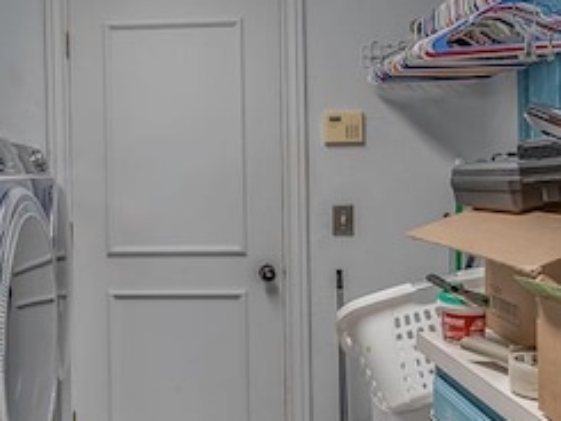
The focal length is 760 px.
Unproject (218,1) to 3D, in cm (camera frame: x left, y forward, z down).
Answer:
(24, 286, -80)

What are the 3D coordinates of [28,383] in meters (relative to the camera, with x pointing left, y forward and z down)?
(0.58, 1.70, 0.40)

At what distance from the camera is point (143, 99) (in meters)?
2.85

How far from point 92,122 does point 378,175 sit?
3.61 ft

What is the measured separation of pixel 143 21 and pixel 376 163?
40.7 inches

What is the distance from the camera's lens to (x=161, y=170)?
2871mm

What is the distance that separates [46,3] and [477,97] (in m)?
1.66

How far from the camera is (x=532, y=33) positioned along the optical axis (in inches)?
83.9

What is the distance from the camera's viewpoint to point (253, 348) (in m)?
2.95

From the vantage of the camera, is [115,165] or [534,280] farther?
[115,165]

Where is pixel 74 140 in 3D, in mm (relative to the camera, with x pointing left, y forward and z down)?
(796, 2825, -269)

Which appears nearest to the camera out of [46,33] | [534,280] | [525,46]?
[534,280]

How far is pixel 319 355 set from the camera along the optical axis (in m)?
2.95

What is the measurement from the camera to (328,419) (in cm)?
297

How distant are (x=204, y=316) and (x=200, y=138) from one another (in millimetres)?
685

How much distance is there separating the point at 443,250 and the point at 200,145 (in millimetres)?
994

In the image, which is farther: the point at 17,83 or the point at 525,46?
the point at 17,83

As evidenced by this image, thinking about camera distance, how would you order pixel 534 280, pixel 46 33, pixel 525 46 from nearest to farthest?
pixel 534 280, pixel 525 46, pixel 46 33

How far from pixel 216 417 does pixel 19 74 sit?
152cm

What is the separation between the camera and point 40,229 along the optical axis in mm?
1823

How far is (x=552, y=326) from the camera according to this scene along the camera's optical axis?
3.93 ft

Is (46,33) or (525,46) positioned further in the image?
(46,33)

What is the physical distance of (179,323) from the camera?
2.92m
